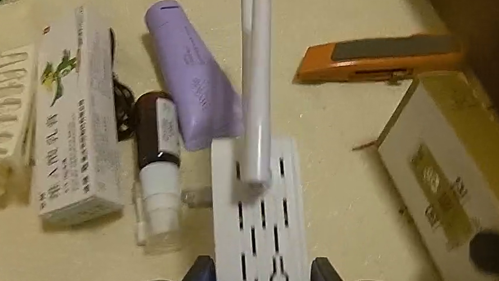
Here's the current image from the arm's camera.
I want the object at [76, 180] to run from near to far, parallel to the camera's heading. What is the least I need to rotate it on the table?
16 degrees
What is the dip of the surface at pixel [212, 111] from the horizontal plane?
20 degrees
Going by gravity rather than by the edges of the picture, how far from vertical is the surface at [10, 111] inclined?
87 degrees
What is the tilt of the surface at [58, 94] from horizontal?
24 degrees
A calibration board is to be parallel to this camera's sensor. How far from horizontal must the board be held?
35 degrees
